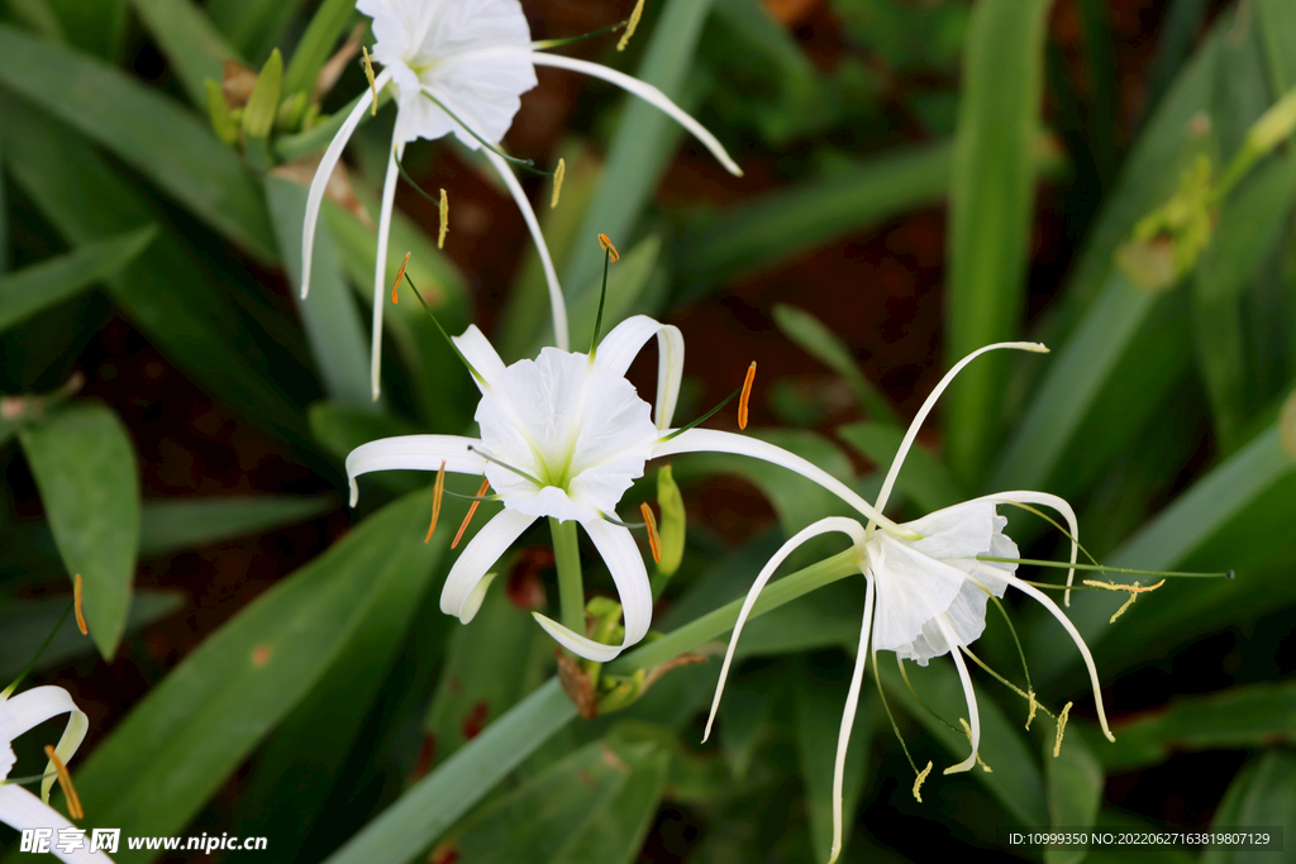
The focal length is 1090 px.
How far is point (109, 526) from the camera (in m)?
0.385
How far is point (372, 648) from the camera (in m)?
0.386
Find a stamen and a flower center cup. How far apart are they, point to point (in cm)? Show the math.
Stamen: pixel (443, 333), depth ≈ 24.9 cm
Flower center cup: pixel (563, 437), depth ≈ 25.2 cm
Offset in the image plane ≈ 3.6 cm
Depth offset = 25.2 − 24.9 = 0.3 cm
Distance = √(offset in the image plane² + depth offset²) = √(3.6² + 0.3²) = 3.6 cm
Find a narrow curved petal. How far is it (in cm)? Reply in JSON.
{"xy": [382, 258], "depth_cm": 26.8}
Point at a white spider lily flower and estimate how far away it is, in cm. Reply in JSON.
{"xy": [568, 459], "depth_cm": 25.3}
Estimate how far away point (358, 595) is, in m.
0.382
